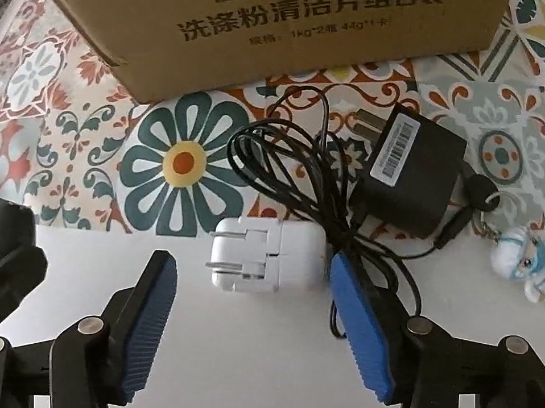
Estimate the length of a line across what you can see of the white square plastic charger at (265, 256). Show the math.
True size ≈ 2.9 cm
Opposite edges: (264, 293), (268, 218)
Size in the image = √((268 − 264)² + (293 − 218)²) = 75 px
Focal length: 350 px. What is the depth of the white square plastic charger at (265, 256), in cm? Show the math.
Distance = focal length × true size ÷ size in the image = 350 × 2.9 ÷ 75 = 13.5 cm
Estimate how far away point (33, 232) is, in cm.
12.8
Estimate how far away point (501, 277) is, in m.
0.138
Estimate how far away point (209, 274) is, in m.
0.175
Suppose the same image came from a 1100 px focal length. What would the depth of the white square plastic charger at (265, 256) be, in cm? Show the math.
Distance = focal length × true size ÷ size in the image = 1100 × 2.9 ÷ 75 = 42.5 cm
